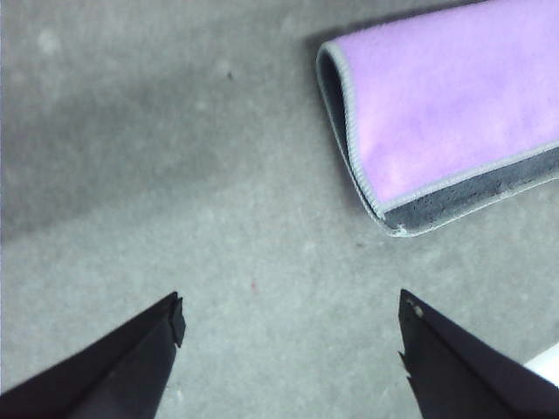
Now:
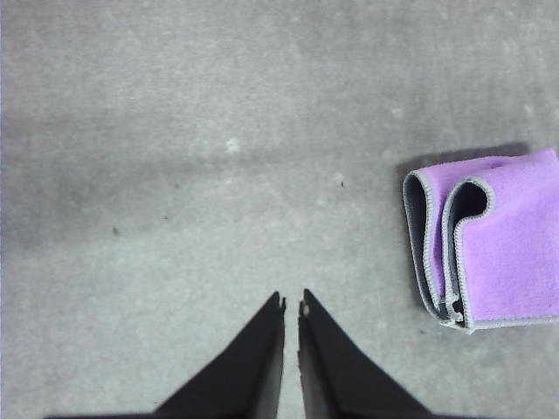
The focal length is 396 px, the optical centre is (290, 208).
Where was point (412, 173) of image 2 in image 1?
[325, 46]
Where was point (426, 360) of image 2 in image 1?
[368, 275]
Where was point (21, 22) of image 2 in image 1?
out of view
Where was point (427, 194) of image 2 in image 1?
[344, 74]
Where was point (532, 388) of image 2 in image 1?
[496, 283]
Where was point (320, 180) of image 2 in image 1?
[195, 74]
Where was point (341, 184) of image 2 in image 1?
[227, 76]
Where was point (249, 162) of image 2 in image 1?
[81, 62]
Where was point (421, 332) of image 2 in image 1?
[359, 245]
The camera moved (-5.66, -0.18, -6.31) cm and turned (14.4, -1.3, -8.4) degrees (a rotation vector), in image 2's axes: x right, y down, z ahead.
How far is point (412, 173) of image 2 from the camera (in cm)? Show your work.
In image 1: (325, 46)
Lens distortion: small
Without the rotation = (325, 46) rotated by (-14.4, 1.3, 8.4) degrees = (346, 160)
Parallax in x = 346 − 412 = -66 px
Pixels from centre = 346 − 290 = 56 px
Depth = (focal length × move right − pixels from centre × move ahead) ÷ parallax = (396 × (-5.66) − 56 × (-6.31)) ÷ (-66) = (-2241.36 − (-353.36)) ÷ (-66) = -1888 ÷ (-66) = 28.6 cm
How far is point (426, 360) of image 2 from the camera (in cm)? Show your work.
In image 1: (368, 275)
Lens distortion: small
Without the rotation = (368, 275) rotated by (-14.4, 1.3, 8.4) degrees = (365, 397)
Parallax in x = 365 − 426 = -61 px
Pixels from centre = 365 − 290 = 75 px
Depth = (focal length × move right − pixels from centre × move ahead) ÷ parallax = (396 × (-5.66) − 75 × (-6.31)) ÷ (-61) = (-2241.36 − (-473.25)) ÷ (-61) = -1768.11 ÷ (-61) = 29.0 cm
